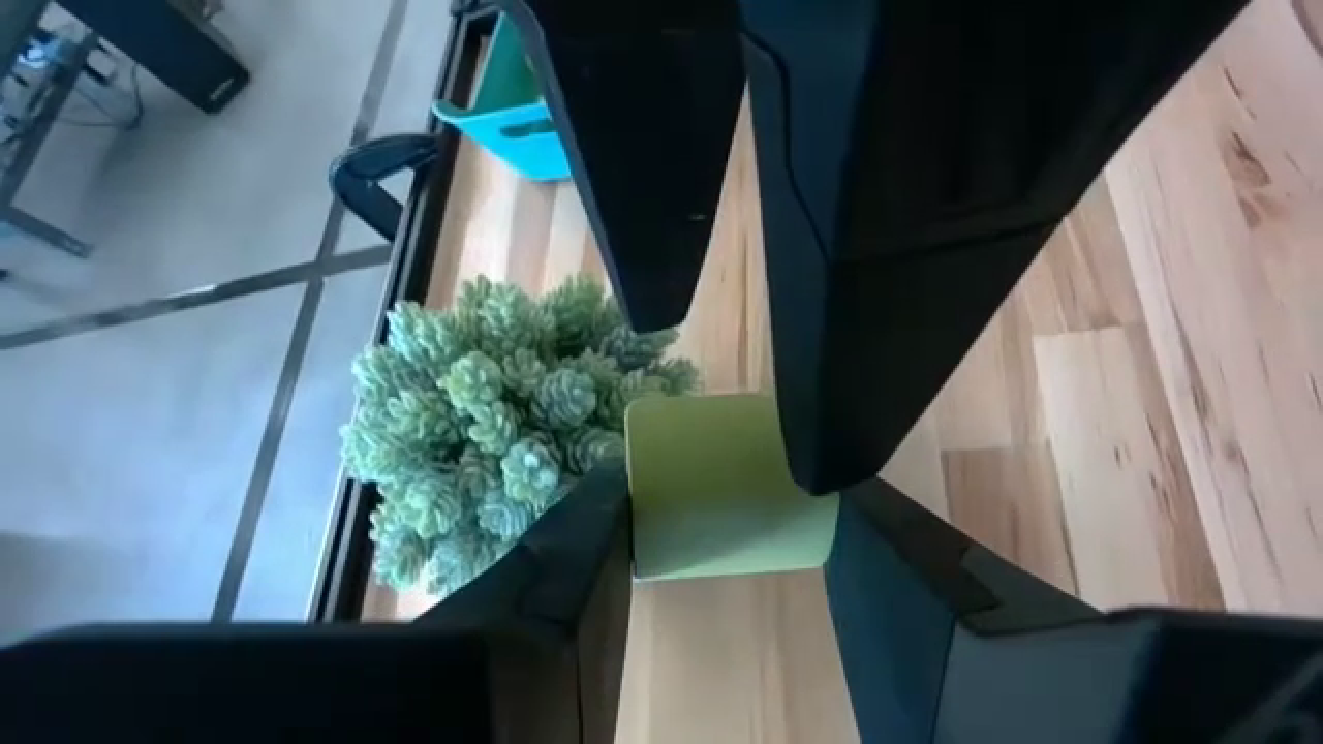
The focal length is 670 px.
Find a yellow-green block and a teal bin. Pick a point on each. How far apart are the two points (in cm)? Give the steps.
Yellow-green block: at (728, 519), depth: about 9.4 cm
Teal bin: at (507, 125), depth: about 40.0 cm
Offset in the image plane: about 20.1 cm
Depth offset = 40.0 - 9.4 = 30.6 cm
Total distance = sqrt(offset in the image plane^2 + depth offset^2) = sqrt(20.1^2 + 30.6^2) = 36.6 cm
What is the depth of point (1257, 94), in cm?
30.3
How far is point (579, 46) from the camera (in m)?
0.102
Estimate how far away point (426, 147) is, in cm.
50.1
